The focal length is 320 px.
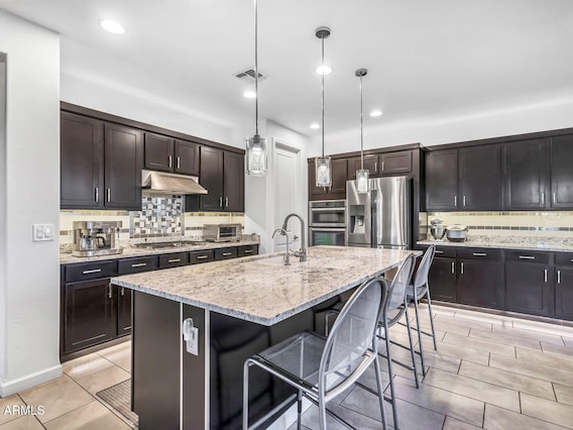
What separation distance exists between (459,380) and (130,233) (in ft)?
12.1

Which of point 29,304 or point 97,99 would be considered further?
point 97,99

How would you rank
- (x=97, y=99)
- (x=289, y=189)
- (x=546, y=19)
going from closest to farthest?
(x=546, y=19) < (x=97, y=99) < (x=289, y=189)

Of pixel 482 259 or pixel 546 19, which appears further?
pixel 482 259

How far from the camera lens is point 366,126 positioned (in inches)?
201

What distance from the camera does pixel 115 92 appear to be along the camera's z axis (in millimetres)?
3730

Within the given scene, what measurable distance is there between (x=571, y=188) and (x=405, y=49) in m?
2.79

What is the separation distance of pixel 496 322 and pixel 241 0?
420 cm

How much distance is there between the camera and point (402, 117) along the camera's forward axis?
15.2 ft

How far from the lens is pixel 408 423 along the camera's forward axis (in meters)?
1.89

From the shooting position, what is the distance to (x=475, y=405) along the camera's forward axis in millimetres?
2057

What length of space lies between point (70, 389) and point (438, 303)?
416cm

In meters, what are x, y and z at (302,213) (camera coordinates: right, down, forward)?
(0.29, -0.03, 5.72)

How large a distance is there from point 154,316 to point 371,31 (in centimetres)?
257

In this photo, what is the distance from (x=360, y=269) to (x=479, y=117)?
376 cm

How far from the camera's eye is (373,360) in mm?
1470

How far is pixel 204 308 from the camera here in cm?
135

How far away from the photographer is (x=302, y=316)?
6.94ft

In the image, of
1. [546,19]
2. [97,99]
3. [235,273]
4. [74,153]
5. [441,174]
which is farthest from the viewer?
[441,174]

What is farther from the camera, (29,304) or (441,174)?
(441,174)

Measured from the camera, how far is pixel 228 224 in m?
4.68

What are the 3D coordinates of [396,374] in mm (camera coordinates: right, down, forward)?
(872, 1258, 2466)

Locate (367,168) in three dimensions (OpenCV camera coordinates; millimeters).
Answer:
(1288, -741, 4959)
